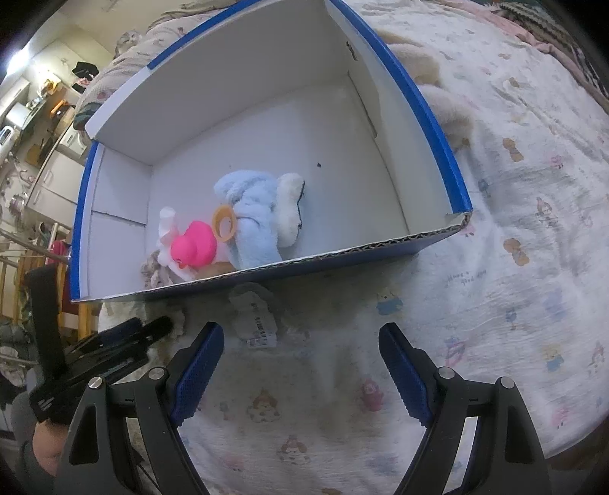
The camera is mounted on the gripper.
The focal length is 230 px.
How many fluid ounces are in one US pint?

16 fluid ounces

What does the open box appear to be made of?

It seems to be made of corrugated cardboard.

What's the distance from my viewpoint to the point at 112,239? Answer in inches.

8.9

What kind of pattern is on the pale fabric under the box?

Small, faded cartoon figures

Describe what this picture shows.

A gripper is held over a pale cartoon-print fabric, facing an open white box with blue edges that has a few soft, colorful items inside, with a cluttered room in the background.

How far is the cartoon-print blanket at 495,229 from where the picture was taken? Answer in inches.

5.8

Camera distance of the point at 208,159? Answer in inches.

9.9

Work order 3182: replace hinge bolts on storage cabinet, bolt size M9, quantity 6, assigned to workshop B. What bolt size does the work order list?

The work order lists bolt size M9.

Tell which is farther away: the point at 253,312 or the light blue plush toy at 255,221.

point at 253,312

